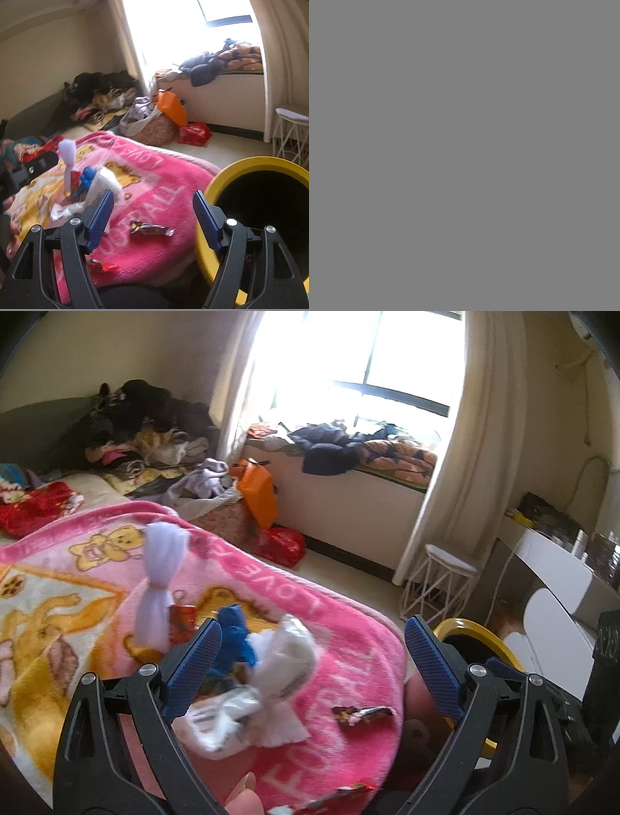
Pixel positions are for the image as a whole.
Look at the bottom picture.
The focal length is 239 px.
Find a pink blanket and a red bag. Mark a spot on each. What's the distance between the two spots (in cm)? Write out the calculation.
Pink blanket: at (341, 621), depth ≈ 36.2 cm
Red bag: at (283, 543), depth ≈ 148.1 cm
Gap in the image plane ≈ 28.4 cm
Depth gap = 148.1 - 36.2 = 111.9 cm
Straight-line distance = √(gap in the image plane² + depth gap²) = √(28.4² + 111.9²) = 115.4 cm
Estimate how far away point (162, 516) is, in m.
0.538
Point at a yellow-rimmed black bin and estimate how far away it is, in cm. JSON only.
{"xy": [477, 632], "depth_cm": 34.5}
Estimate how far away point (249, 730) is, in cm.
15.9
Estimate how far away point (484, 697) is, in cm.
5.0
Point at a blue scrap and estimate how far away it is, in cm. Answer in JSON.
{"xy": [232, 641], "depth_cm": 20.3}
